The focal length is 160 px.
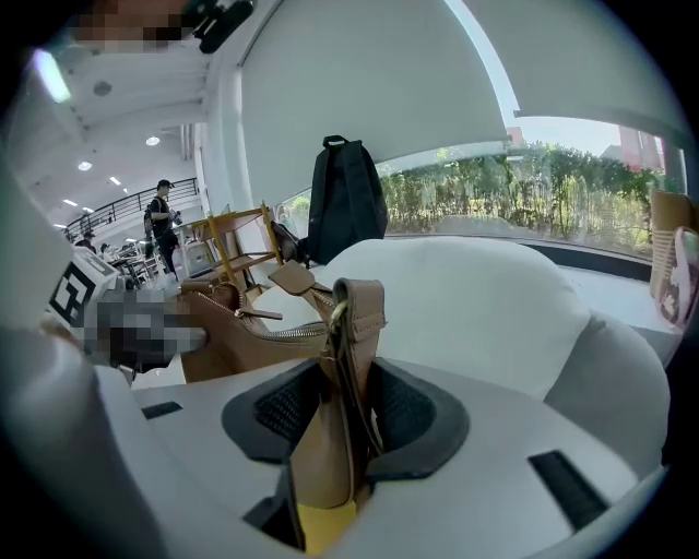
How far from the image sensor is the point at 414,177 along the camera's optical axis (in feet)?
2.09

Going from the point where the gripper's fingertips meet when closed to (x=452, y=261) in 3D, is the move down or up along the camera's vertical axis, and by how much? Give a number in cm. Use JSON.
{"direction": "up", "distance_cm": 7.3}

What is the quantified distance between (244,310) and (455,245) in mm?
284

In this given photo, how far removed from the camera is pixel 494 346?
0.15m

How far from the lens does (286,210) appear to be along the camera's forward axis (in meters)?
1.01

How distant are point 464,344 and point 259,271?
4.382ft

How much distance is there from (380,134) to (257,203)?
1.20 m

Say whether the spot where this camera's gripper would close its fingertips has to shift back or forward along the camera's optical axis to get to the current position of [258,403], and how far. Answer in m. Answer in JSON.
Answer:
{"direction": "back", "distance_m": 0.057}

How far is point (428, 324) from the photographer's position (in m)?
0.20

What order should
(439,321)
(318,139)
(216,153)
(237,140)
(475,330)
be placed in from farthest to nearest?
(216,153)
(237,140)
(318,139)
(439,321)
(475,330)

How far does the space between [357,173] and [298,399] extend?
58.9 cm

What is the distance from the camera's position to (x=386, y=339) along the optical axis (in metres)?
0.23

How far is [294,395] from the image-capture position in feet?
0.24

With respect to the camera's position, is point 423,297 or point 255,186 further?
point 255,186

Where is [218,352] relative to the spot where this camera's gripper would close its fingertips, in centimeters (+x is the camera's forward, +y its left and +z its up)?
(3.8, 13.8, -3.2)

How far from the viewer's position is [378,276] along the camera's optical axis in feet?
0.90

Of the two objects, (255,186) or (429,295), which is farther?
(255,186)

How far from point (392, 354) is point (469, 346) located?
10.2 centimetres

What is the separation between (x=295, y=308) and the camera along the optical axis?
340mm

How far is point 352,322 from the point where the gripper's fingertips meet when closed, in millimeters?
36

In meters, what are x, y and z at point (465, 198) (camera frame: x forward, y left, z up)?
(0.666, -0.562, 0.379)

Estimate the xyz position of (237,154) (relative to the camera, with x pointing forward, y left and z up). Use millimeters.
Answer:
(1121, 1024, 1101)

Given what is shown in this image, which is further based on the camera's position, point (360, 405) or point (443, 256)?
point (443, 256)

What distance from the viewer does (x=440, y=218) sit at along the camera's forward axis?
809 mm

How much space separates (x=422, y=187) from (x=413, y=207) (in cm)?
12.3

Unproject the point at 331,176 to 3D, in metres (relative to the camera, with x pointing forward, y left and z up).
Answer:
(0.573, 0.072, 0.380)

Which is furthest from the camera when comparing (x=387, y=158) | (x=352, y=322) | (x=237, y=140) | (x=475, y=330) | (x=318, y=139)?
(x=237, y=140)
